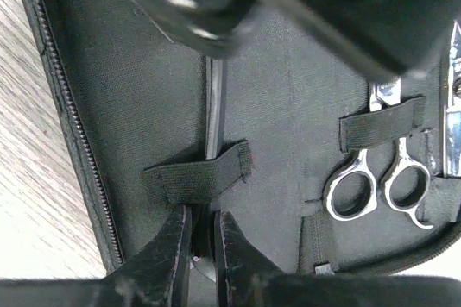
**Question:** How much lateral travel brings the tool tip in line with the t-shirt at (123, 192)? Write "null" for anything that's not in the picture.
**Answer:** null

**Question:** Check whether the camera can see an elastic strap. (yes/no)
**Answer:** yes

